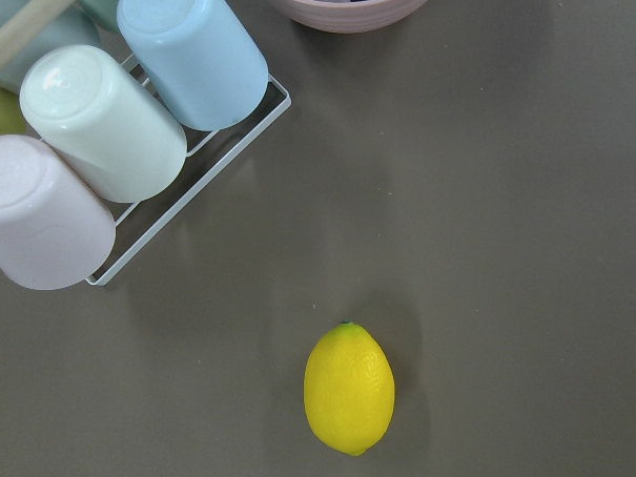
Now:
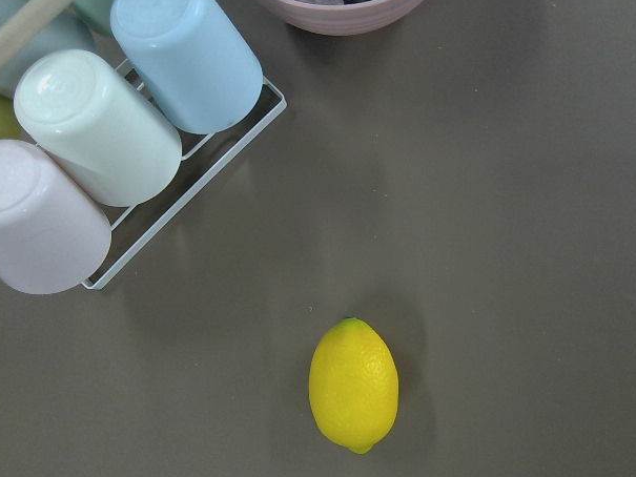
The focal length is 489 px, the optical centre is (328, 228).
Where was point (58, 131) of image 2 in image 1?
[64, 127]
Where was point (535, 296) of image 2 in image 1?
[539, 297]
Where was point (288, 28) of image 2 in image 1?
[294, 26]
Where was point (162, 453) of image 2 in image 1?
[164, 449]
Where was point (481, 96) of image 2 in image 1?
[487, 95]
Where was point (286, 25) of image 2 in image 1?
[292, 22]
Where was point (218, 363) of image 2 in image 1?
[220, 359]
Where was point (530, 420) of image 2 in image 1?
[532, 421]
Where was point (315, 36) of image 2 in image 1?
[321, 33]
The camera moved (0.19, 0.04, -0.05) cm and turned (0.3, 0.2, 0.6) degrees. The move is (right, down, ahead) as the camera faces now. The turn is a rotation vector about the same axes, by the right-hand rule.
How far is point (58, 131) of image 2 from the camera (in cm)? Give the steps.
Match in image 1: (64, 127)
Lens distortion: small
With the camera's turn undone = (64, 127) rotated by (-0.3, -0.2, -0.6) degrees = (61, 132)
Parallax in x = 61 - 58 = 3 px, too small to triangulate
Depth: about 26.5 cm
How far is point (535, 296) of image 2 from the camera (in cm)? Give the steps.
Match in image 1: (539, 297)
Lens distortion: small
With the camera's turn undone = (539, 297) rotated by (-0.3, -0.2, -0.6) degrees = (538, 297)
Parallax in x = 538 - 535 = 3 px, too small to triangulate
Depth: about 38.4 cm
